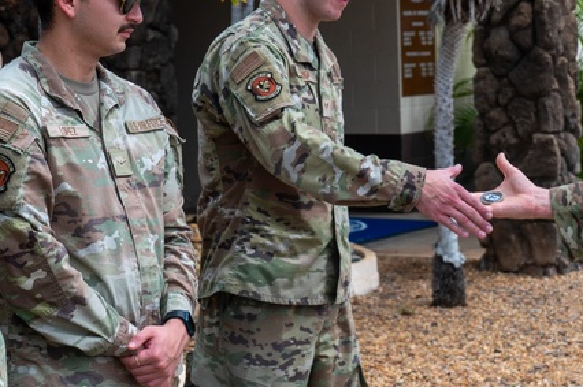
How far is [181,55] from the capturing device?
15691mm

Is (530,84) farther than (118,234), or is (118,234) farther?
(530,84)

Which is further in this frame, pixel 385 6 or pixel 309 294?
pixel 385 6

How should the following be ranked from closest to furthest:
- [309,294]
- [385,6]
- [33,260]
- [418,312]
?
[33,260], [309,294], [418,312], [385,6]

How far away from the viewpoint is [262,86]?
407 centimetres

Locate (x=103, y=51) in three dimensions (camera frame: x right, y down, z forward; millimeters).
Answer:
(-469, -354, 3723)

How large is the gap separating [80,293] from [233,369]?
78 centimetres

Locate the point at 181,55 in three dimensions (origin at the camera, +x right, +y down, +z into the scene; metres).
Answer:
(-1.16, -1.45, 15.69)

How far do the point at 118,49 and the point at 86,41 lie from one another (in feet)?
0.38

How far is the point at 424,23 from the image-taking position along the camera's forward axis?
15335 millimetres

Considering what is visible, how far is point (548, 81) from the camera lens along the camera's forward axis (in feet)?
35.7

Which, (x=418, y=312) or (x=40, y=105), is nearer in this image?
(x=40, y=105)

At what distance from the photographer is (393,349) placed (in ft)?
28.6

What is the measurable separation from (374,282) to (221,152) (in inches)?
251

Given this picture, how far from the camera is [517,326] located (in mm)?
9347

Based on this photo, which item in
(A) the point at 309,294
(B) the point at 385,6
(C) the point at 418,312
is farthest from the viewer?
(B) the point at 385,6

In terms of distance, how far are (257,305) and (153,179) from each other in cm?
58

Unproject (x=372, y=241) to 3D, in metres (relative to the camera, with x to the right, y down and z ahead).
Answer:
(0.72, 0.42, 13.09)

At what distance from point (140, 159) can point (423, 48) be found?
1181 centimetres

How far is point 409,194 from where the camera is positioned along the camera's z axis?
4143 mm

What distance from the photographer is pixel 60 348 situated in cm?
349

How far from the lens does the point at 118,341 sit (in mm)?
3479

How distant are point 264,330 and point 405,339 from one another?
495 centimetres
